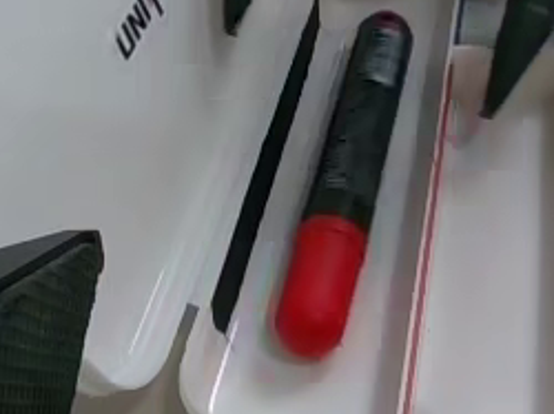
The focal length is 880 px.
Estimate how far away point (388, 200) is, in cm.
24.4
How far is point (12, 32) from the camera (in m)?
0.17
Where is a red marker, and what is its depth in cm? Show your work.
Location: (340, 182)
Edge pixels: (315, 177), (377, 193)
Size in the image = √((377 - 315)² + (193 - 177)²) = 64 px
True size ≈ 1.7 cm
Depth = focal length · true size / size in the image = 880 · 1.7 / 64 = 23.4 cm
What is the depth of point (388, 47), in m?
0.27
